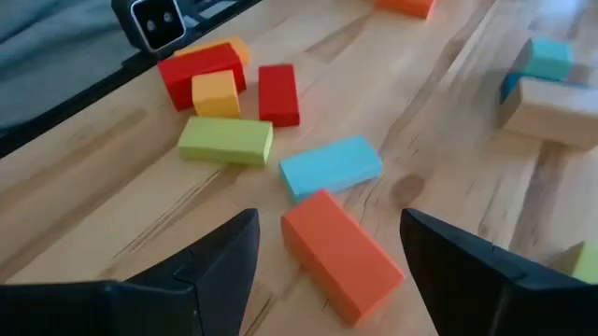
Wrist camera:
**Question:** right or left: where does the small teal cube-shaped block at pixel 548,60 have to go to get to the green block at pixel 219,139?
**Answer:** Left

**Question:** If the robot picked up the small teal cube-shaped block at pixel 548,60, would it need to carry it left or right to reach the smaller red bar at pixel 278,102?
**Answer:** Left

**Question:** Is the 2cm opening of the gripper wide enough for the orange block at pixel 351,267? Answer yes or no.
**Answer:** No

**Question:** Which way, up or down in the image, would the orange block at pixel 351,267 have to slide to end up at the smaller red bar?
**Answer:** Up

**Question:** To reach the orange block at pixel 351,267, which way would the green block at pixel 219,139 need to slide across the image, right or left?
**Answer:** Right

